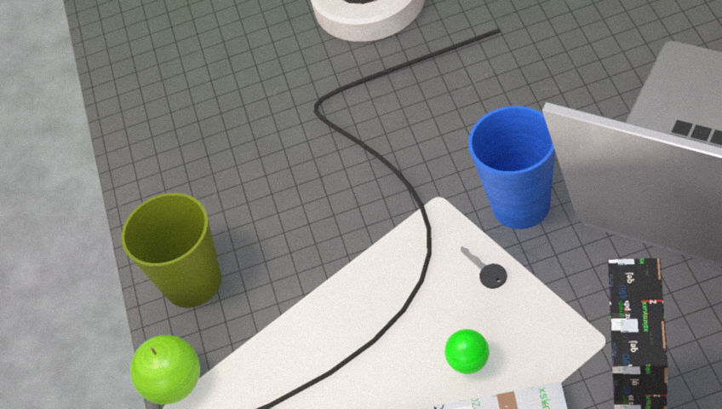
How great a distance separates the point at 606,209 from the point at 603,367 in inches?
5.59

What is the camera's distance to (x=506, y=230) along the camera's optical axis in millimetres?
1201

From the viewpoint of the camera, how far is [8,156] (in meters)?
2.566

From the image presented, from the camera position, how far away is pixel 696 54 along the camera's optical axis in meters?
1.273

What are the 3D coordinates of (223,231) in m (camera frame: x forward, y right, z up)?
(1.264, -0.139, -0.027)

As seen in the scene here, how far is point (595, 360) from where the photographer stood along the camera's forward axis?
110.1cm

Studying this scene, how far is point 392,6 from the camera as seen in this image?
1.361 meters

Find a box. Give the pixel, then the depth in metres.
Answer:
[638, 334], 0.915 metres

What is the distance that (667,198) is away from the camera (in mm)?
1046

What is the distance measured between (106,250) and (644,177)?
1525 millimetres

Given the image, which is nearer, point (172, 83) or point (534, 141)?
point (534, 141)

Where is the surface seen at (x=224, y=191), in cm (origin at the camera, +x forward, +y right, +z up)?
(129.5, -14.1, 1.4)

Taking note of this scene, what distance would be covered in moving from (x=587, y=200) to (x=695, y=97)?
0.198 m

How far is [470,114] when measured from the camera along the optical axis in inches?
51.01

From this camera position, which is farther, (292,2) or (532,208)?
(292,2)

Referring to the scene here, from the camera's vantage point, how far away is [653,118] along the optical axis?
4.047 ft

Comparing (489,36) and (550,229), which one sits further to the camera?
(489,36)

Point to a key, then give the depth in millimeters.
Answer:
[488,271], 1172 millimeters

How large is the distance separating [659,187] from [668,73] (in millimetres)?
268
